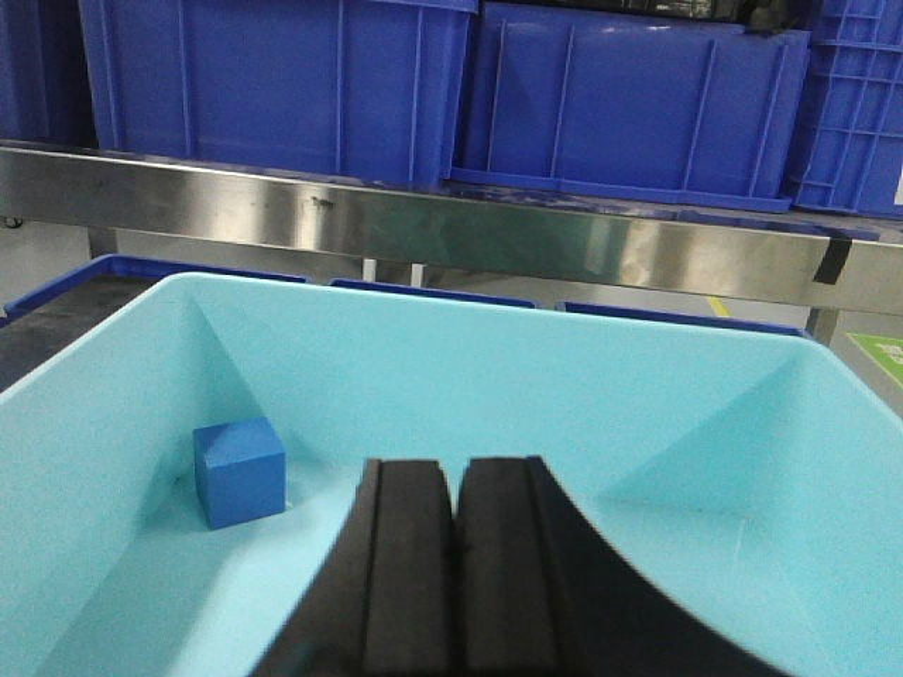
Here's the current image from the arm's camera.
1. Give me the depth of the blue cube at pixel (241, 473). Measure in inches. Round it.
In this image, the depth of the blue cube at pixel (241, 473) is roughly 12 inches.
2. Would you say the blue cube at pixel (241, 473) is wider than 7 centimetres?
Nope.
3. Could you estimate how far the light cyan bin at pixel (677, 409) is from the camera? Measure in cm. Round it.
The depth of the light cyan bin at pixel (677, 409) is 35 centimetres.
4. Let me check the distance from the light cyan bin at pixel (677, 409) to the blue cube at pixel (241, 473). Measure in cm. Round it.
In the real scene, the light cyan bin at pixel (677, 409) and the blue cube at pixel (241, 473) are separated by 21 centimetres, point to point.
